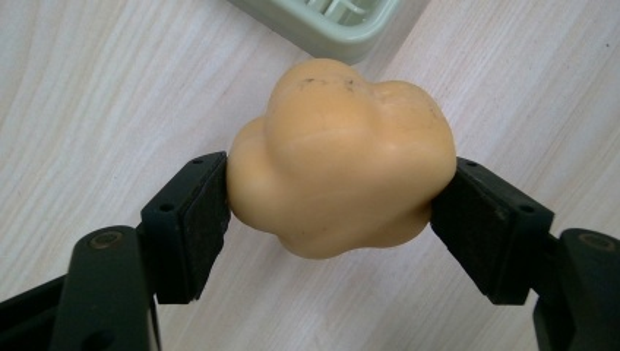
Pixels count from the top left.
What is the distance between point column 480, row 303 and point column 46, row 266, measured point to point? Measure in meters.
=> 0.249 m.
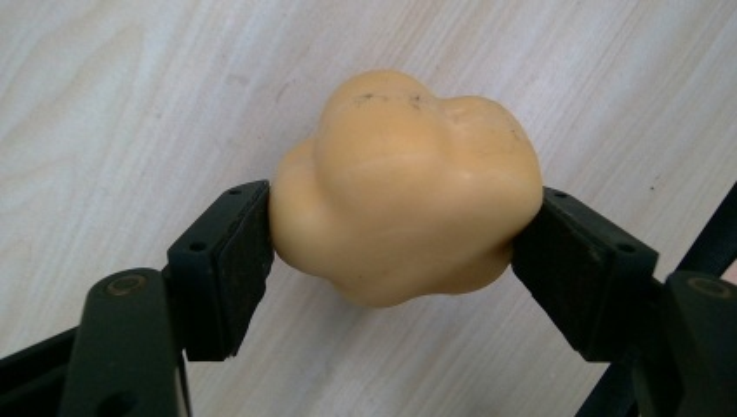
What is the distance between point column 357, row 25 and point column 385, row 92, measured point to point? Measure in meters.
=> 0.084 m.
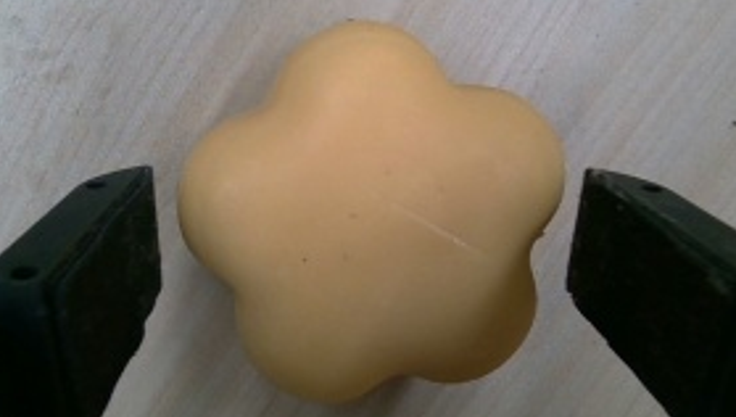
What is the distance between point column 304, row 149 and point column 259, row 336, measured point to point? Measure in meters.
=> 0.031 m.
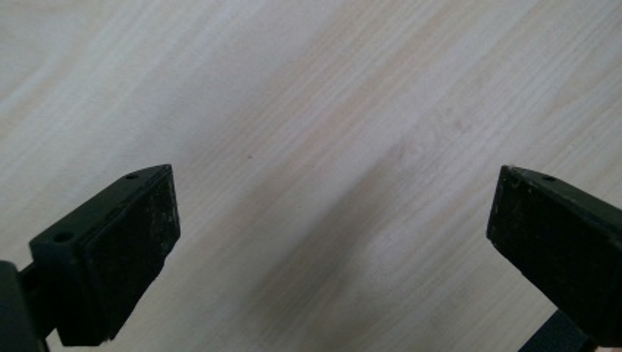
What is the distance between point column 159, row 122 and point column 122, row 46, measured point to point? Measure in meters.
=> 0.033 m.
